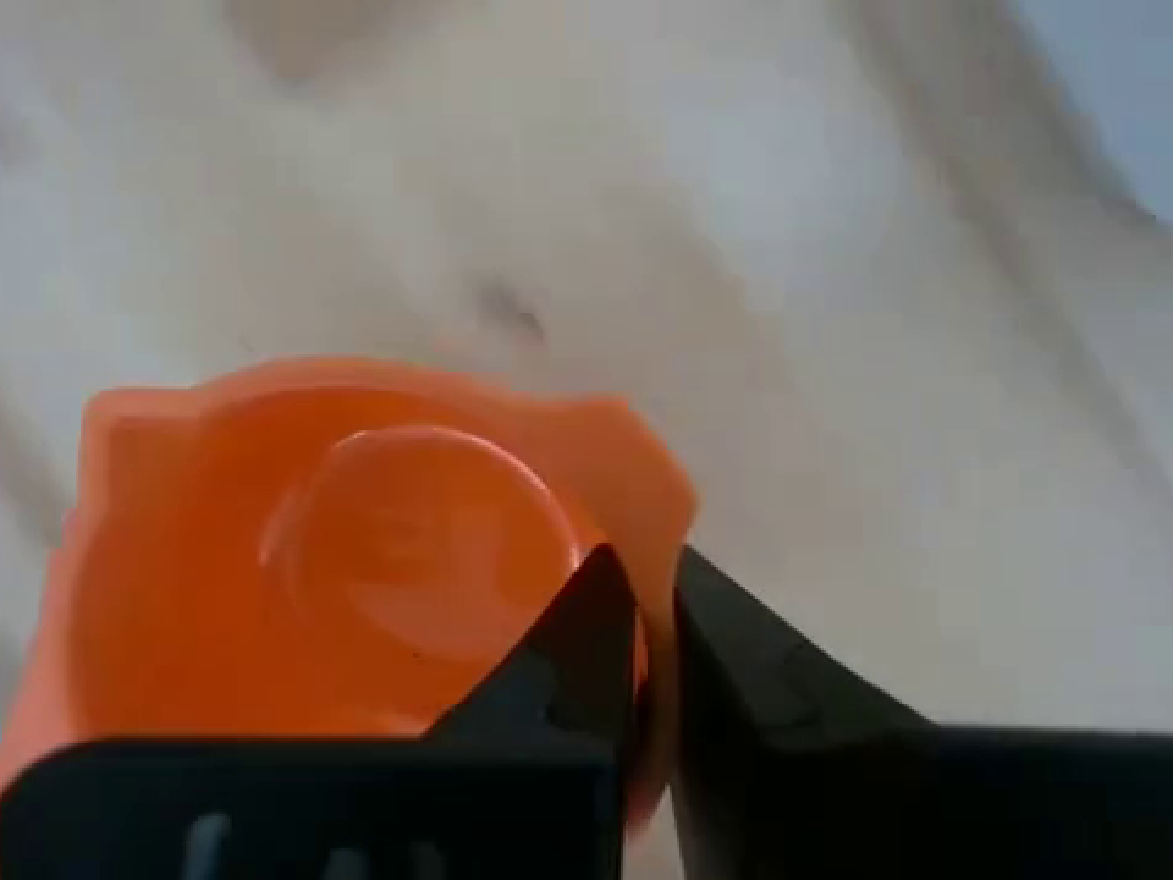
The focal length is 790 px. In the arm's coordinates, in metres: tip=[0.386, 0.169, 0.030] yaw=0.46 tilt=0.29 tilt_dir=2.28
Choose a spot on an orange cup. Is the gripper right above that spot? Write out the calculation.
Orange cup: at (340, 517)
Where the gripper would land: (628, 530)
Error right in the image ~ -0.048 m
Error up in the image ~ 0.005 m
Image right, in the arm's axes = (cos(yaw), sin(yaw)) = (cos(0.46), sin(0.46)) = (0.896, 0.444)
Image up, in the arm's axes = (-sin(yaw), cos(yaw)) = (-0.444, 0.896)
Move = error right * image right + error up * image up = -0.048 * (0.896, 0.444) + 0.005 * (-0.444, 0.896) = (-0.045, -0.017) m
Target = tip + move = (0.386, 0.169) + (-0.045, -0.017) = (0.341, 0.152) m
Distance to move = sqrt((-0.045)**2 + (-0.017)**2) = 0.048 m
Lined up (within 0.02 m)? 0.048 >= 0.02, so no
